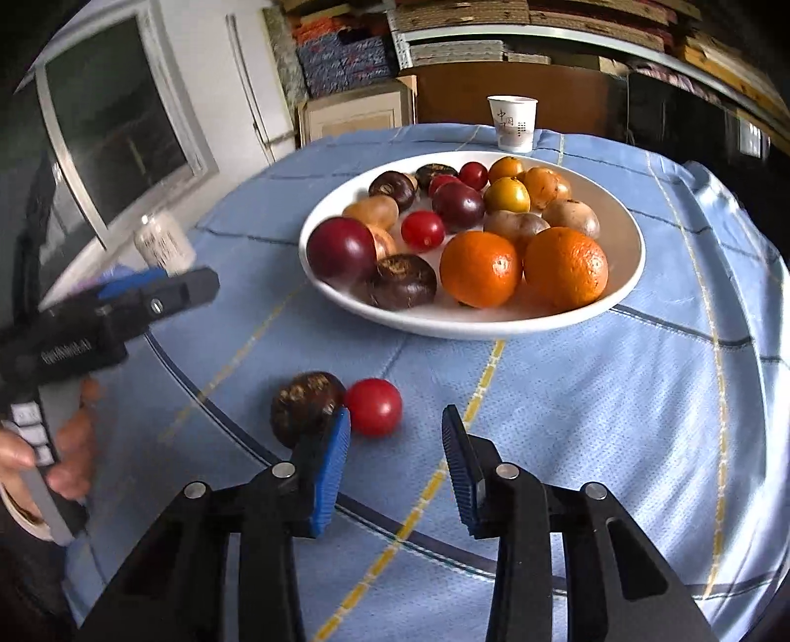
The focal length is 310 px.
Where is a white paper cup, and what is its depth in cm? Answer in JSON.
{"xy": [511, 112], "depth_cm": 31.2}
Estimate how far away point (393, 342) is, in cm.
17.8
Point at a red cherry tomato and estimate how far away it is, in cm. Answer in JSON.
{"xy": [374, 402], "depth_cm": 13.2}
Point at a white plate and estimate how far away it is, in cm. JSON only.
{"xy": [621, 228], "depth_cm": 17.1}
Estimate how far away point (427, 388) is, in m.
0.155
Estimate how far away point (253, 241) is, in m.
0.312
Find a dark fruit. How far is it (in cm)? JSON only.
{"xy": [305, 404], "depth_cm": 13.8}
